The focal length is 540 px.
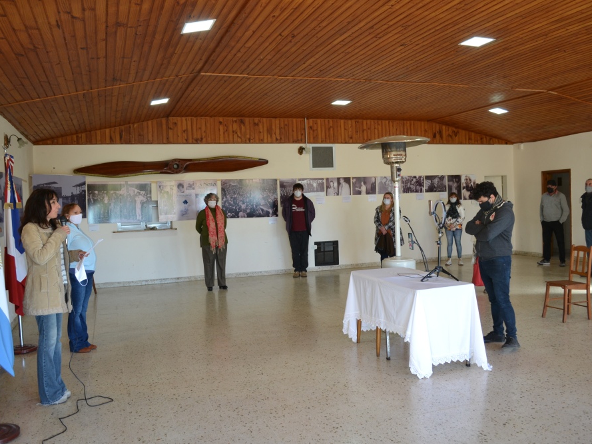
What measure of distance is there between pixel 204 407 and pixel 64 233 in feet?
4.98

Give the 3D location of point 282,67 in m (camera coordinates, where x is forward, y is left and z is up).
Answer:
(6.20, 0.16, 1.79)

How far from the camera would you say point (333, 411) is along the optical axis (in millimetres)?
3509

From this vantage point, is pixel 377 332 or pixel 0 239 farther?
pixel 0 239

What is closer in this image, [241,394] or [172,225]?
[241,394]

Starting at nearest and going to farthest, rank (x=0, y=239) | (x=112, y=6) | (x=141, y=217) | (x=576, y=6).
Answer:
(x=112, y=6)
(x=576, y=6)
(x=0, y=239)
(x=141, y=217)

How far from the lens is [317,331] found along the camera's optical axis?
5.63m

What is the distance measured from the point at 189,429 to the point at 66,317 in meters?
4.11

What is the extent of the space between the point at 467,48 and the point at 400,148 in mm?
1280

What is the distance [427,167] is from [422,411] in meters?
8.34

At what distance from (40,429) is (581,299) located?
20.4 ft

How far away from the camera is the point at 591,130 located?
10.2 metres

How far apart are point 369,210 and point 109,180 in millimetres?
5016

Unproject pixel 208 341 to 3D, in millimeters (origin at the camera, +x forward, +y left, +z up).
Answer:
(5368, 885, -1199)

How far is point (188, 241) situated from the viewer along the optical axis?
31.3 ft

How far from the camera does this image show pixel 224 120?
9.77 metres

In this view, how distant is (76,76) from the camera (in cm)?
507

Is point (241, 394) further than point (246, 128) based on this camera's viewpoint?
No

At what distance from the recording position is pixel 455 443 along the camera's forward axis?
9.87ft

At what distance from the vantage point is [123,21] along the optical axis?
3.80 m

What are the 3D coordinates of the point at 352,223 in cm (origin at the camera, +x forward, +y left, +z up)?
(1071, -113, -4)

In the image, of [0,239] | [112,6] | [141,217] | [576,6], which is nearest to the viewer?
[112,6]

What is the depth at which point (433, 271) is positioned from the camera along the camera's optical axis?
14.7ft
